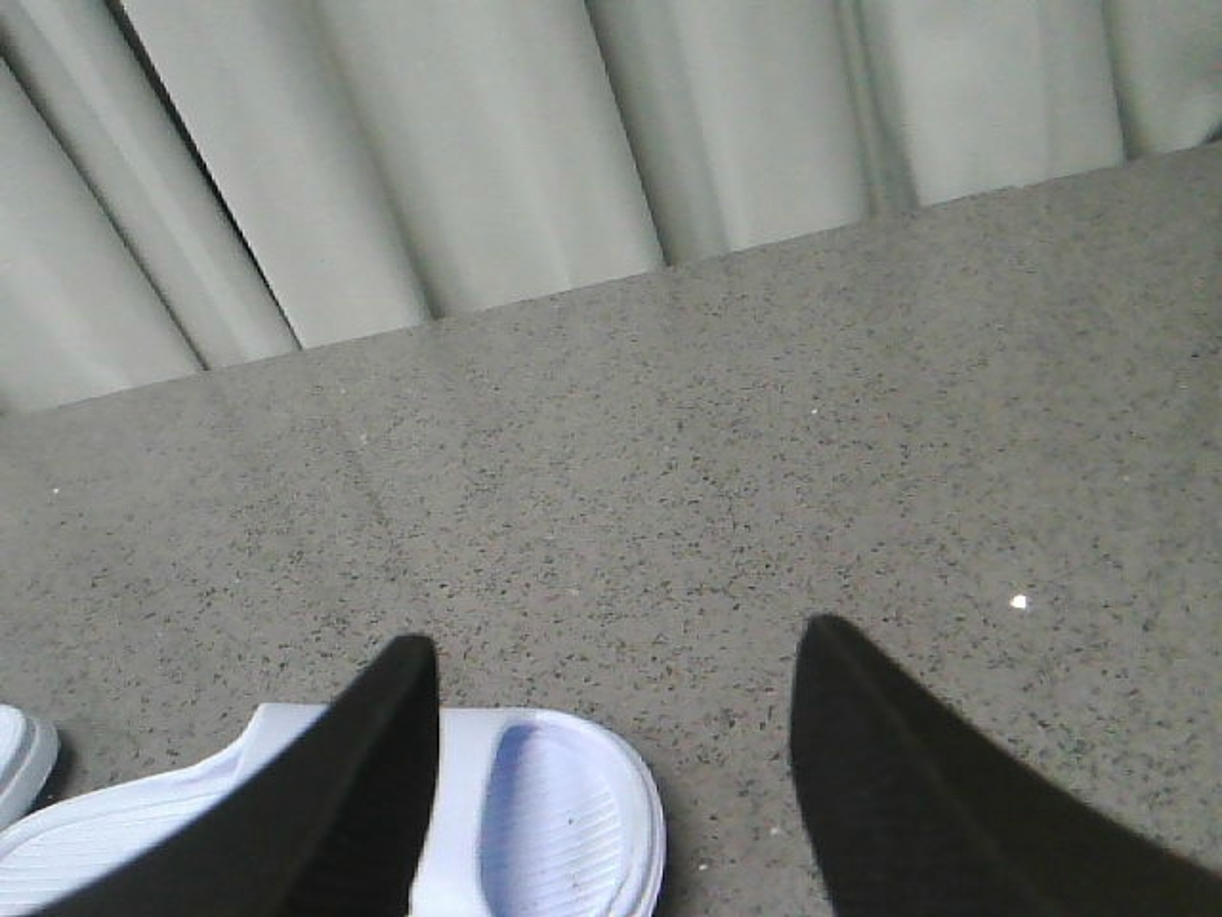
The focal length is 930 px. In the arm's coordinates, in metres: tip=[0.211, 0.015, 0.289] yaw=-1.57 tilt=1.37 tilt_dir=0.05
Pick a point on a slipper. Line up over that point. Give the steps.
Slipper: pixel (27, 740)
Spot straight below the gripper: below the image
Gap right in the image ≈ -0.273 m
Gap up in the image ≈ 0.168 m
Image right, in the arm's axes = (cos(yaw), sin(yaw)) = (cos(-1.57), sin(-1.57)) = (0.001, -1.000)
Image up, in the arm's axes = (-sin(yaw), cos(yaw)) = (1.000, 0.001)
Move = gap right × image right + gap up × image up = -0.273 × (0.001, -1.000) + 0.168 × (1.000, 0.001) = (0.168, 0.273) m
New position = tip + move = (0.211, 0.015) + (0.168, 0.273) = (0.379, 0.288) m
Distance to move = √(0.168² + 0.273²) = 0.321 m
Lined up to begin with (within 0.02 m)? 0.321 ≥ 0.02, so no
